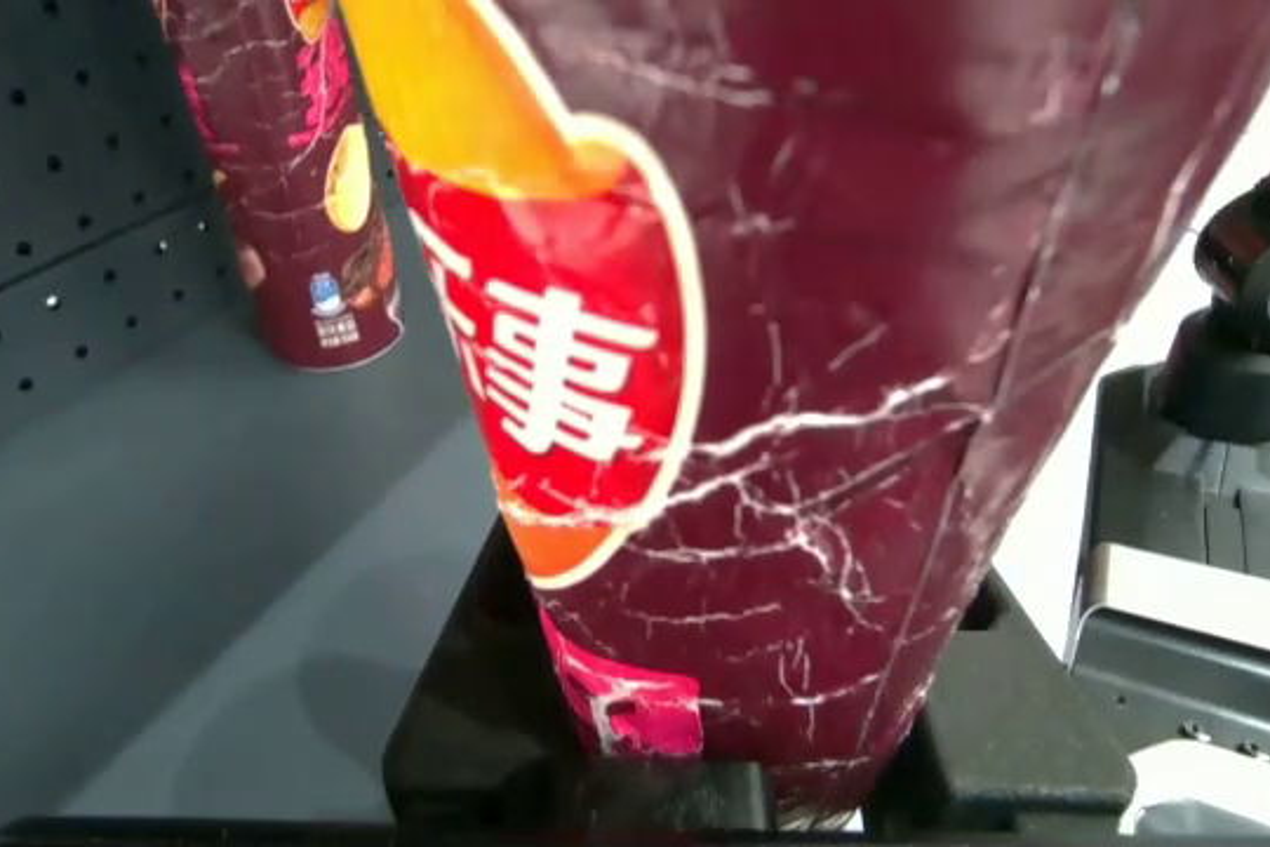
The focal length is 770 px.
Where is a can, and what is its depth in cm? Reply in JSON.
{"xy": [259, 48], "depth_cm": 25.9}
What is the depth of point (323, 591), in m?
0.269
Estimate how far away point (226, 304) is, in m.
0.384
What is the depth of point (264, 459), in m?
0.311
